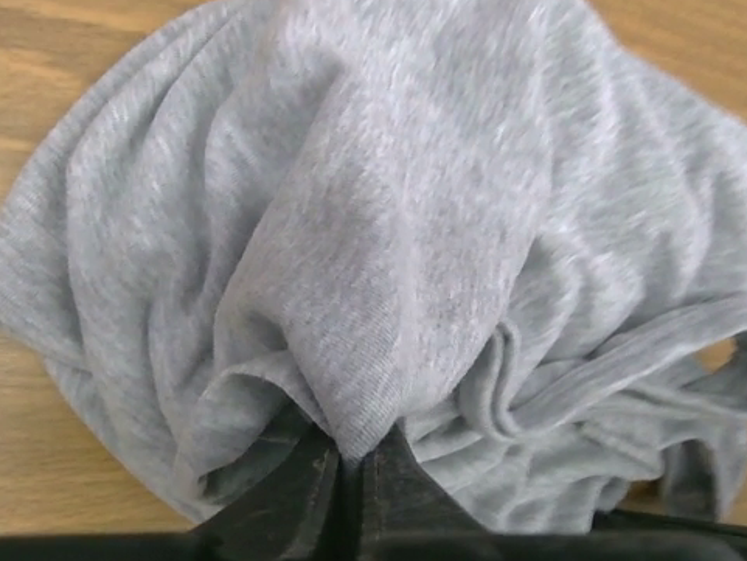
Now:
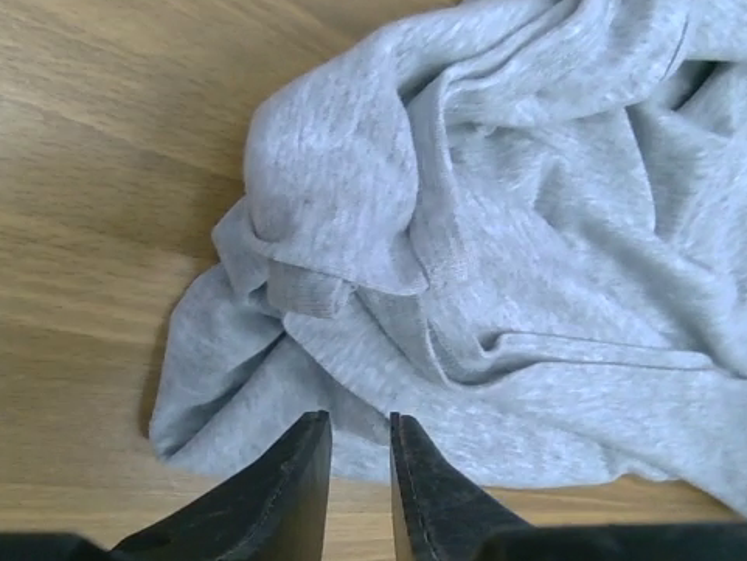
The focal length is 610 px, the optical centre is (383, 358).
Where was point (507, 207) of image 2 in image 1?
hidden
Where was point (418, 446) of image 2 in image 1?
on the gripper
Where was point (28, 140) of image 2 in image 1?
out of view
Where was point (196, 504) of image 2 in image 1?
on the gripper
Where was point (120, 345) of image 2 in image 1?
out of view
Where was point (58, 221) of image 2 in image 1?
out of view
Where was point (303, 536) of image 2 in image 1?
on the gripper
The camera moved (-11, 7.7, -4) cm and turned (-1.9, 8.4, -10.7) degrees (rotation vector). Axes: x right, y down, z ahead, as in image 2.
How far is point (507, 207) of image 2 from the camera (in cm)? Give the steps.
Same point in image 1: hidden, so can't triangulate
Depth: about 22.1 cm
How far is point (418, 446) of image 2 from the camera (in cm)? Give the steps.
Same point in image 1: it moves with the camera, so can't triangulate
Depth: about 11.5 cm
